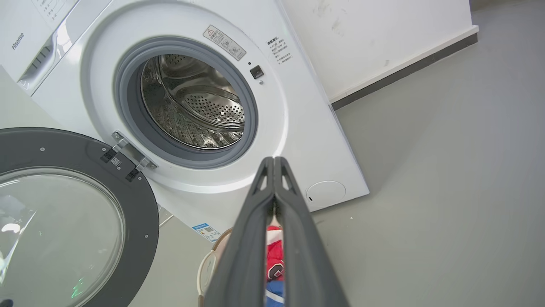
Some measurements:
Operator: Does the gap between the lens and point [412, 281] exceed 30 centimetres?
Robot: Yep
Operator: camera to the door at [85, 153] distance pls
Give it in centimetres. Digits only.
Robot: 47
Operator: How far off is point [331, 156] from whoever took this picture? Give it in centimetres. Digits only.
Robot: 53
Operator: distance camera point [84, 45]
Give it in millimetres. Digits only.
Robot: 411
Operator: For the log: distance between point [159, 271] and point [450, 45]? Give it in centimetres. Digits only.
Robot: 164
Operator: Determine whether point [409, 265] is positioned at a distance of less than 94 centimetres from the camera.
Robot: Yep
